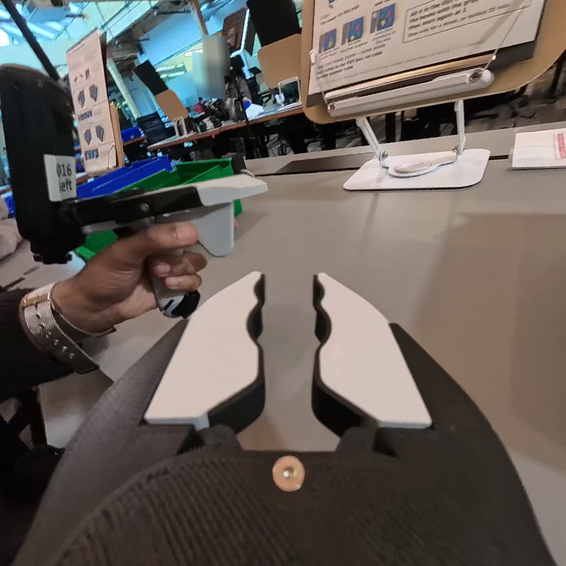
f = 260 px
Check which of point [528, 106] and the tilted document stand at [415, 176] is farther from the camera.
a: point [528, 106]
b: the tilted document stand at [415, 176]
a: point [528, 106]
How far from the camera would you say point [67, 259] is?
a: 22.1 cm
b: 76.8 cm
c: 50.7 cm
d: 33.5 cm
a: 22.1 cm
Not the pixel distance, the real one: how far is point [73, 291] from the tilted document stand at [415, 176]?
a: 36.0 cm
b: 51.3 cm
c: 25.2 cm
b: 51.3 cm
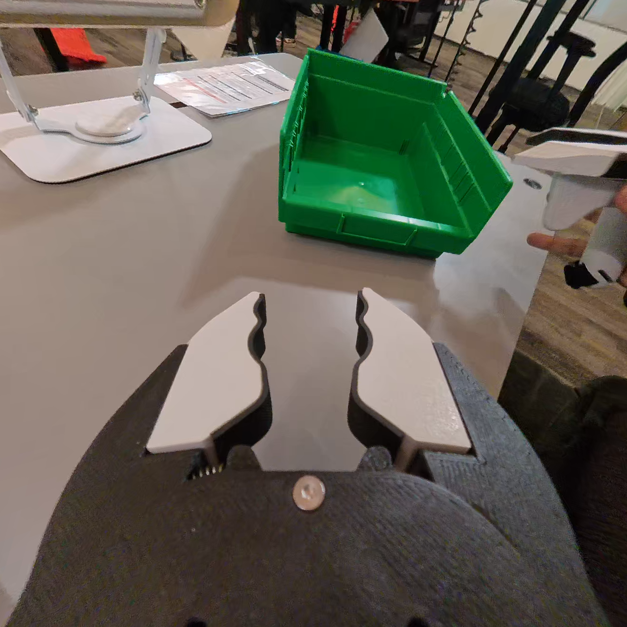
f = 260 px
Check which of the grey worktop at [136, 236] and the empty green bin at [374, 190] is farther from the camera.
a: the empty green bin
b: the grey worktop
a: the empty green bin
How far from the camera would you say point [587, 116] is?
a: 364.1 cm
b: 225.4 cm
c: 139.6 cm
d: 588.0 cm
a: 364.1 cm
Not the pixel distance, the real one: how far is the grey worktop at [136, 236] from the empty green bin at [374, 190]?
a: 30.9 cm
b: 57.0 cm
a: 30.9 cm
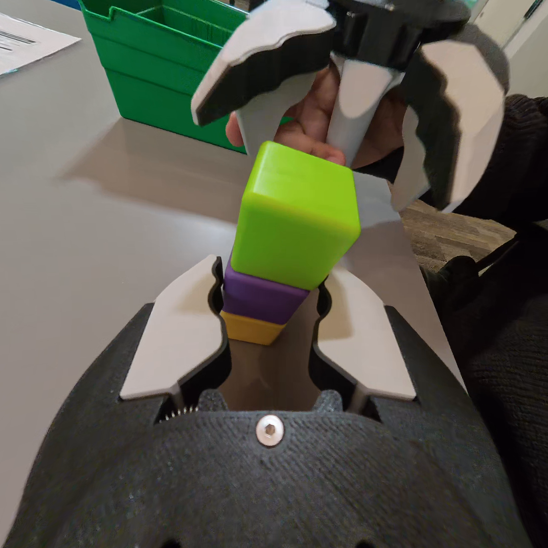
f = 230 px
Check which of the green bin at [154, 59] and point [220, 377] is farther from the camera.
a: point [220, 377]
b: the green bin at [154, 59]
b: the green bin at [154, 59]
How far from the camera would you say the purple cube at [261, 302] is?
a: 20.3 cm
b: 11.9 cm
b: 11.9 cm
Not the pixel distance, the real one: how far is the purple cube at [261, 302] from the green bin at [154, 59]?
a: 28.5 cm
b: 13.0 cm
a: 28.5 cm
